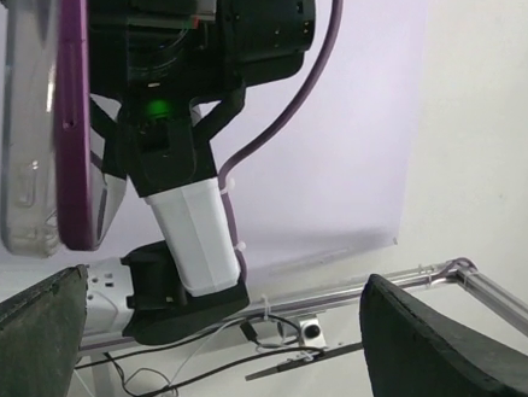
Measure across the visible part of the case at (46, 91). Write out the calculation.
Actual span: about 1.8 cm
Opposite edges: (5, 91), (88, 91)
Span in pixels = 88 - 5 = 83 px
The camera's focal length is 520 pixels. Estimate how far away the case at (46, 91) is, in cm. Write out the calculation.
Depth = focal length * actual span / span in pixels = 520 * 1.8 / 83 = 11.3 cm
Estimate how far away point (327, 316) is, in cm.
108.9
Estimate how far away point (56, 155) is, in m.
0.118
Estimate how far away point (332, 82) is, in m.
0.829
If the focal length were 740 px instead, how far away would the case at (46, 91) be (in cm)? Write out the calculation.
Depth = focal length * actual span / span in pixels = 740 * 1.8 / 83 = 16.0 cm
